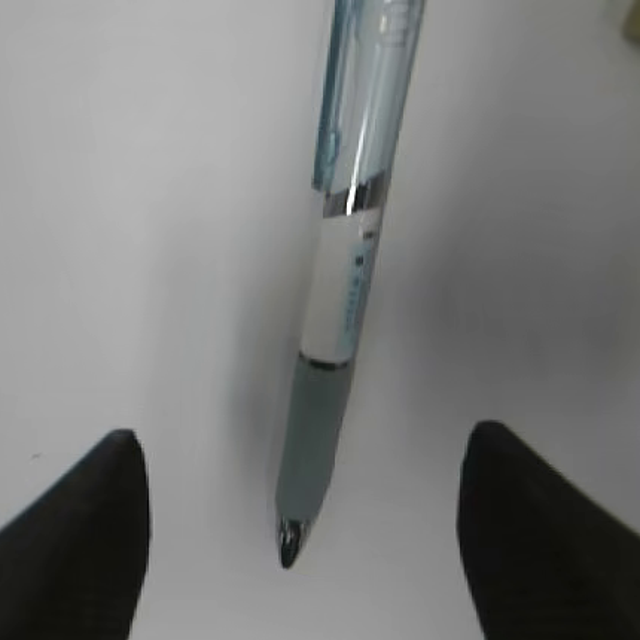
Move the end effector until it points at the blue pen at (375, 33) — how far in each direction, sideways and vertical? In millimeters, please.
=> Right 15 millimeters, up 67 millimeters.
how much further forward from the gripper tips to the blue pen at (375, 33)
In millimeters, please.
=> Approx. 52 millimeters.
